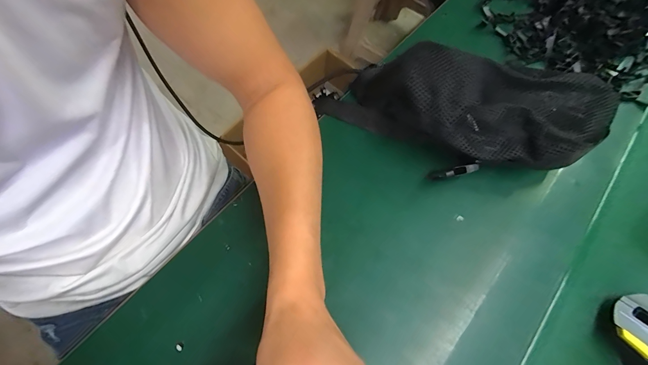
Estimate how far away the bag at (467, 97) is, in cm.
33.3
